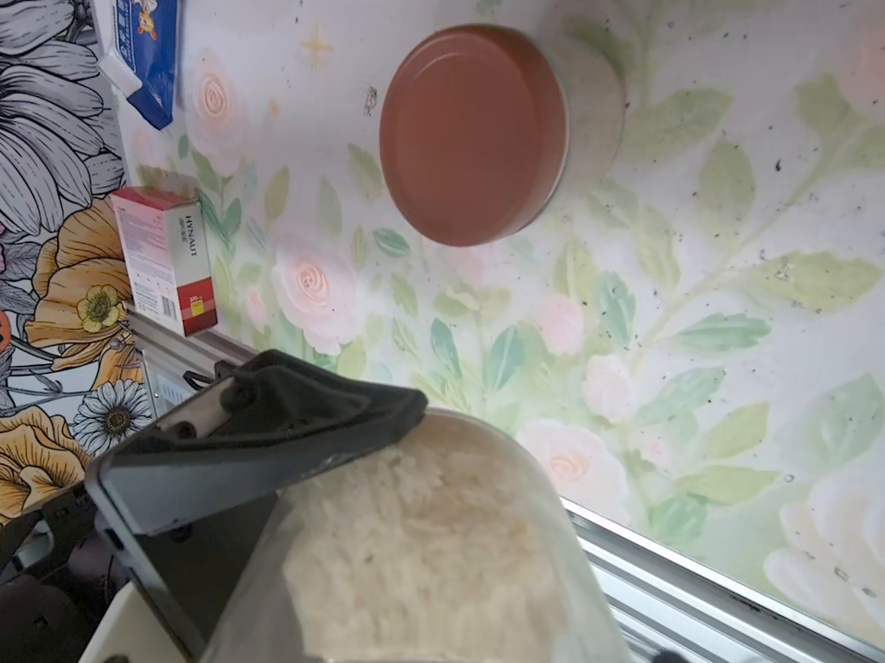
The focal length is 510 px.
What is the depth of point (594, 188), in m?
0.30
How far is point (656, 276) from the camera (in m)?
0.30
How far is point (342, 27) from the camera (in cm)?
36.0
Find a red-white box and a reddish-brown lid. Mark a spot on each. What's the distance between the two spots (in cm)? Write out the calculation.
Red-white box: at (160, 221), depth ≈ 50.7 cm
Reddish-brown lid: at (471, 147), depth ≈ 21.5 cm
Difference in the image plane ≈ 26.7 cm
Depth difference = 50.7 − 21.5 = 29.2 cm
Straight-line distance = √(difference in the image plane² + depth difference²) = √(26.7² + 29.2²) = 39.6 cm
